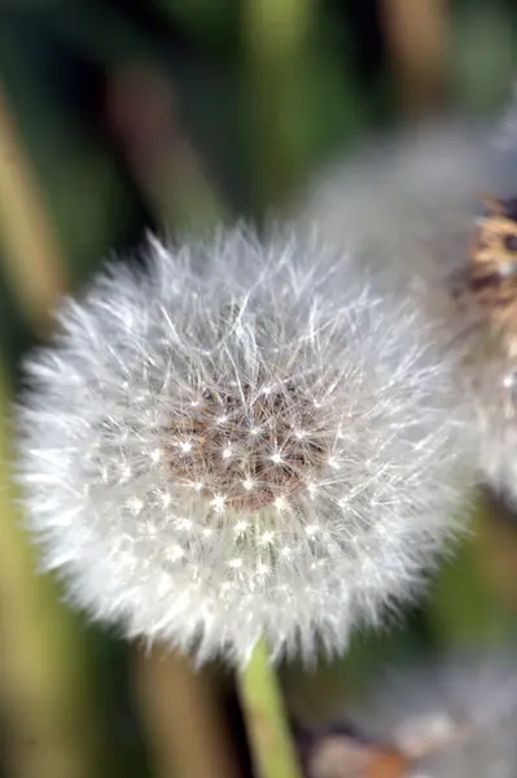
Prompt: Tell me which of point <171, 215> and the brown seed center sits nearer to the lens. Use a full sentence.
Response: Between point <171, 215> and the brown seed center, the one closer to the camera is the brown seed center.

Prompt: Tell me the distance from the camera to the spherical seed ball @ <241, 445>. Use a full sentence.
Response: The spherical seed ball @ <241, 445> is at a depth of 0.178m.

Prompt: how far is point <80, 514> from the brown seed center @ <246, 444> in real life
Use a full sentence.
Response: The 3D distance between the brown seed center @ <246, 444> and point <80, 514> comes to 0.020m.

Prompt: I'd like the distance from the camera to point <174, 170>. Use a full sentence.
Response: Point <174, 170> is at a depth of 0.263m.

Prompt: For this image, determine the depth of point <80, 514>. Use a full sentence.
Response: From the lens, point <80, 514> is about 0.187m away.

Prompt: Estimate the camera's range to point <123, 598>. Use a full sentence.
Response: The camera sees point <123, 598> at a depth of 0.187m.

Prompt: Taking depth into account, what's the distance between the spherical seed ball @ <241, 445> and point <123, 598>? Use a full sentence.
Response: The distance from the spherical seed ball @ <241, 445> to point <123, 598> is 0.022m.

